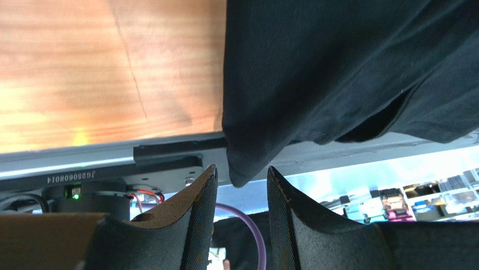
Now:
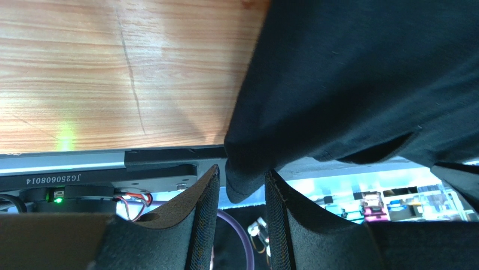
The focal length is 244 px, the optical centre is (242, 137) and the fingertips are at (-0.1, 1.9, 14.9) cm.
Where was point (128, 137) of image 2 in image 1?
[134, 126]
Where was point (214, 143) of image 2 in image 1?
[214, 130]
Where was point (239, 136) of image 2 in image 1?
[235, 118]
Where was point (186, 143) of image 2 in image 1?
[188, 131]
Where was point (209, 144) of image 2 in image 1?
[210, 132]
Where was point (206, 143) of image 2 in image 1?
[207, 130]
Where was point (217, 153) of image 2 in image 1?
[220, 143]
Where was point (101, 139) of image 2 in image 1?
[110, 129]
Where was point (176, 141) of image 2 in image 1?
[178, 128]
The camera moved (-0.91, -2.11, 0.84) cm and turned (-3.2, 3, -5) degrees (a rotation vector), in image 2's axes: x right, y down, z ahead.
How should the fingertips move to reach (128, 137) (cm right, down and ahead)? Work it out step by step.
Match in image 1: (134, 126)
Lens distortion: small
With the camera's turn undone = (134, 126) rotated by (3.2, -3, 5) degrees = (120, 102)
Shift in y = 102 − 137 = -35 px
Pixels from centre = 102 − 137 = -35 px
Depth = (focal length × move down − pixels from centre × move ahead) ÷ shift = (244 × (-2.11) − (-35) × 0.84) ÷ (-35) = (-514.84 − (-29.4)) ÷ (-35) = -485.44 ÷ (-35) = 13.9 cm
Right of the camera = (x − centre x) × depth ÷ focal length = (128 − 242) × 13.9 ÷ 244 = -6.5 cm
Down from the camera = (y − centre y) × depth ÷ focal length = (137 − 137) × 13.9 ÷ 244 = 0.0 cm
Offset = (right, down, depth) − fingertips = (-6.5, 0.0, 13.9) − (-0.1, 1.9, 14.9) = (-6.4, -1.9, -1.0) cm
Would the fingertips close on that exact spot? no
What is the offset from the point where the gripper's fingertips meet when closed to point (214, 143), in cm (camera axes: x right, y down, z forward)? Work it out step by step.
Match in image 1: (214, 130)
Lens distortion: small
With the camera's turn undone = (214, 130) rotated by (3.2, -3, 5) degrees = (202, 113)
Shift in y = 113 − 143 = -30 px
Pixels from centre = 113 − 137 = -24 px
Depth = (focal length × move down − pixels from centre × move ahead) ÷ shift = (244 × (-2.11) − (-24) × 0.84) ÷ (-30) = (-514.84 − (-20.16)) ÷ (-30) = -494.68 ÷ (-30) = 16.5 cm
Right of the camera = (x − centre x) × depth ÷ focal length = (214 − 242) × 16.5 ÷ 244 = -1.9 cm
Down from the camera = (y − centre y) × depth ÷ focal length = (143 − 137) × 16.5 ÷ 244 = 0.4 cm
Offset = (right, down, depth) − fingertips = (-1.9, 0.4, 16.5) − (-0.1, 1.9, 14.9) = (-1.8, -1.5, 1.6) cm
Would the fingertips close on that exact spot? no
